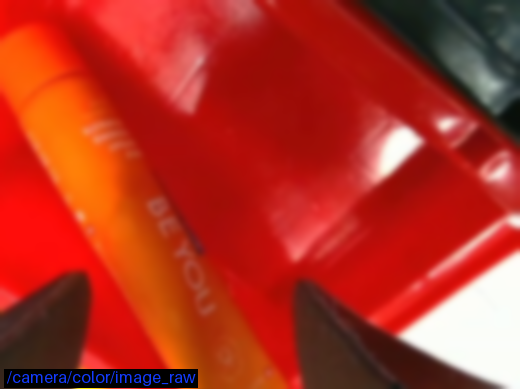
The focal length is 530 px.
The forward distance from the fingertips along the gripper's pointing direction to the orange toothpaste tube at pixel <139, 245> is 1.6 cm.
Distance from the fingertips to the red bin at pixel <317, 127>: 7.7 cm.
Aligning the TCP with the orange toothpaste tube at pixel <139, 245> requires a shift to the left.
